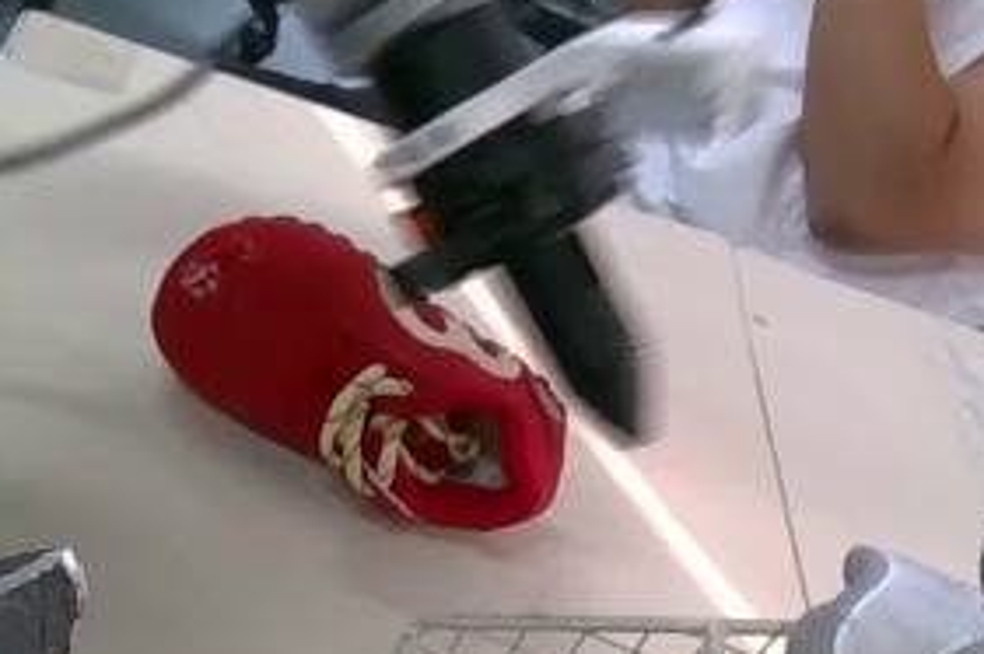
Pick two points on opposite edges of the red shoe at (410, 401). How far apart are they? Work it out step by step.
True size ≈ 16.1 cm
Edge pixels: (176, 260), (553, 488)
Apparent size = sqrt((553 - 176)^2 + (488 - 260)^2) = 441 px
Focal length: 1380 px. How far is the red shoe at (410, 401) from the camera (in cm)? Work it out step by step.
Depth = focal length * true size / apparent size = 1380 * 16.1 / 441 = 50.4 cm
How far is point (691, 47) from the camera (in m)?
0.349
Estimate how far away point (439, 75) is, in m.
0.377
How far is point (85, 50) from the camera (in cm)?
65.5
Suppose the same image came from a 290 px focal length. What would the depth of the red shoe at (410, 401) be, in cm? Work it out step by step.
Depth = focal length * true size / apparent size = 290 * 16.1 / 441 = 10.6 cm
